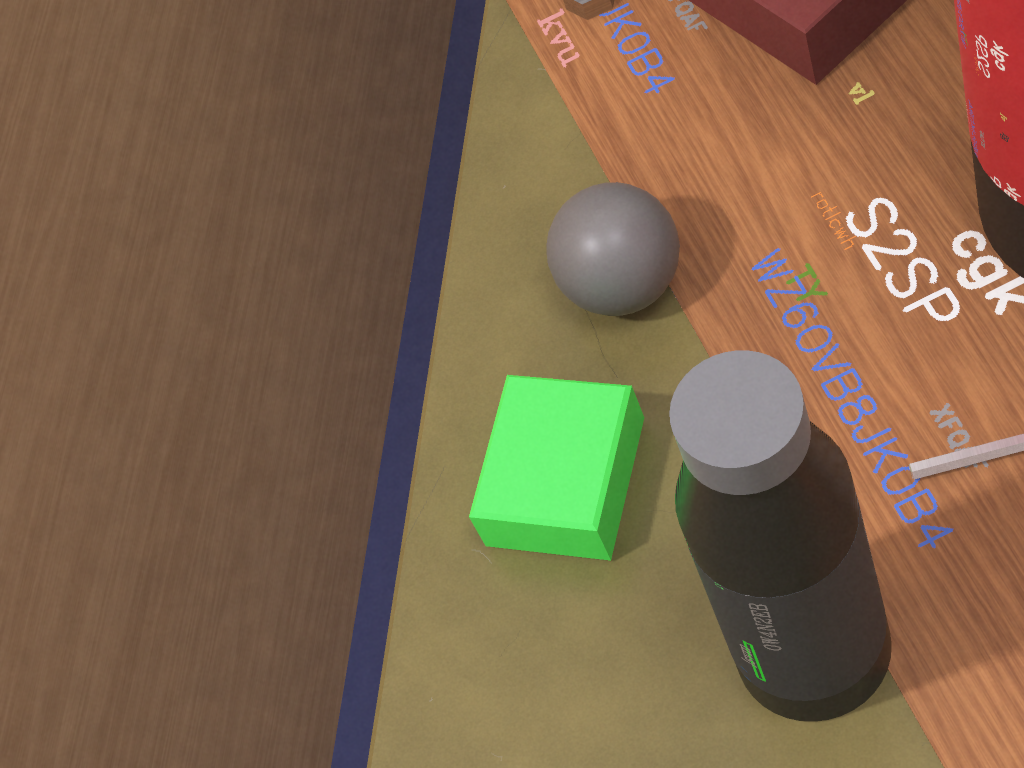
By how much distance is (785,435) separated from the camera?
1.599 feet

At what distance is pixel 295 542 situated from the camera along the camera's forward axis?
1.478 m

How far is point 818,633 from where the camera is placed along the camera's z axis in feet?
1.801

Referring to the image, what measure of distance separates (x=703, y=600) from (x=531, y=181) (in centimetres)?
16.1

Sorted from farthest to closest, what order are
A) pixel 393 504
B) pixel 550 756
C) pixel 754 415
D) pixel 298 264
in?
pixel 393 504, pixel 298 264, pixel 550 756, pixel 754 415

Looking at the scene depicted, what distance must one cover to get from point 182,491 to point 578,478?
0.710m

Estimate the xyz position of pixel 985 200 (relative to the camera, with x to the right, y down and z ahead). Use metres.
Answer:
(0.136, -0.053, 0.638)

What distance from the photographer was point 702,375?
0.500 m

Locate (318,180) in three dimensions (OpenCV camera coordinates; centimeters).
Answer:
(-13.4, -14.1, 153.4)

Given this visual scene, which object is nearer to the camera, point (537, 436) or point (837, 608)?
point (837, 608)

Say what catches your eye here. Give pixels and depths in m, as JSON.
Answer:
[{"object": "block", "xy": [558, 467], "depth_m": 0.630}, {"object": "ball", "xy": [613, 249], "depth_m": 0.644}]

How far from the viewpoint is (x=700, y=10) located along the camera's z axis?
728mm

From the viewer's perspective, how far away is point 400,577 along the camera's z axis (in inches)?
25.57

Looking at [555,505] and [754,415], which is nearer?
[754,415]

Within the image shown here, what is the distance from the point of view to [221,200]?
136.8 cm

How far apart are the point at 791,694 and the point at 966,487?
0.276ft

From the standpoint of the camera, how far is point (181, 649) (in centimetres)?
129.8

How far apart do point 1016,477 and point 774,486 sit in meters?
0.145
